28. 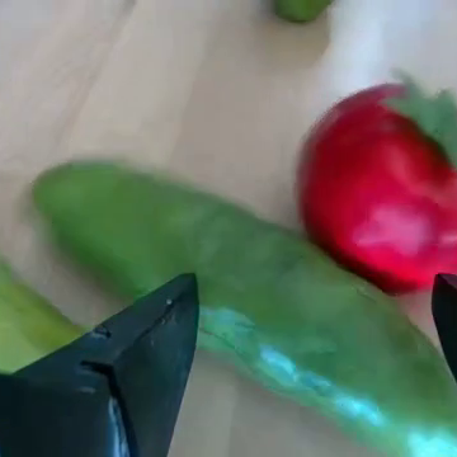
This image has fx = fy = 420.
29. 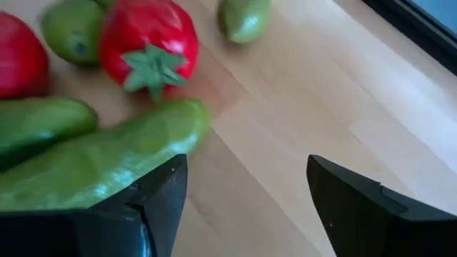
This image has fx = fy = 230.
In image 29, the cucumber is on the left.
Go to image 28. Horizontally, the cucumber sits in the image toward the right.
